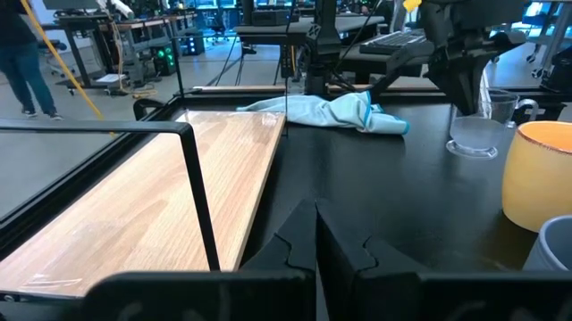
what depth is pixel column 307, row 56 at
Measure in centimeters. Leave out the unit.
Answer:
69.4
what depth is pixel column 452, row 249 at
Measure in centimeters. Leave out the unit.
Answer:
29.4
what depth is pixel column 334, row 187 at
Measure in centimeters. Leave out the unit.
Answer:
40.3
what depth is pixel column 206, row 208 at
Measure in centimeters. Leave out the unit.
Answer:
15.6
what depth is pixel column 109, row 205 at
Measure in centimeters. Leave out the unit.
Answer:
31.2
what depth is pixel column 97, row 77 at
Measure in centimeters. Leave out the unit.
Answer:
378.0
